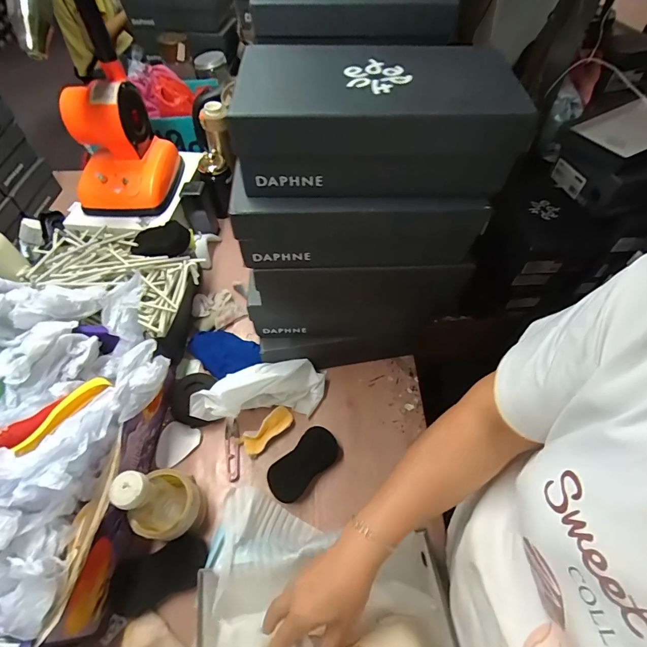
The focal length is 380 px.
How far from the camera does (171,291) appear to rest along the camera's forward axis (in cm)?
72.6

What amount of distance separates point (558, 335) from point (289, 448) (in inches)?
18.74

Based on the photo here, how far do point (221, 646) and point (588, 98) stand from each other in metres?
1.430

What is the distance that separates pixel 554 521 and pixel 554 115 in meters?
1.172

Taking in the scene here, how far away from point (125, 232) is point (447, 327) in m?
0.882

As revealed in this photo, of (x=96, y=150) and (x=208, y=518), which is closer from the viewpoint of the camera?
(x=208, y=518)

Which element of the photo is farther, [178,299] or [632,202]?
[632,202]

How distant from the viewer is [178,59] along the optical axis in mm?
1039

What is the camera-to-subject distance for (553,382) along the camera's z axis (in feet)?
0.937

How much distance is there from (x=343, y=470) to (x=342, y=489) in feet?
0.094

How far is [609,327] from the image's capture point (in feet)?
0.775

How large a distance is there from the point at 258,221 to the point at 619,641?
434 mm

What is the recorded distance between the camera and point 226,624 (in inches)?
17.95

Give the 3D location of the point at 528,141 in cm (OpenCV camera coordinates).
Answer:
(20.8, -18.4, 38.4)

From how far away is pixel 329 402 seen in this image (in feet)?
2.233

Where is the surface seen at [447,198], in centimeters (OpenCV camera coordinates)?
(14.4, -14.5, 43.8)

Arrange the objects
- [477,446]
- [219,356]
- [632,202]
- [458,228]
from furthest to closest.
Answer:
[632,202] → [219,356] → [458,228] → [477,446]

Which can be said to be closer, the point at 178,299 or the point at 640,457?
the point at 640,457

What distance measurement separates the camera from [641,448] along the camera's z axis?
0.679 ft

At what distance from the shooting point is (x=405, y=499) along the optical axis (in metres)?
0.387

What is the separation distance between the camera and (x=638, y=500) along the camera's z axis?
0.203 m

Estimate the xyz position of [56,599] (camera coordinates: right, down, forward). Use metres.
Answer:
(-0.293, 0.302, 0.415)

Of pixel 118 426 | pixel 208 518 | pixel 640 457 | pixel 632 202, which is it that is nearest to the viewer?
pixel 640 457
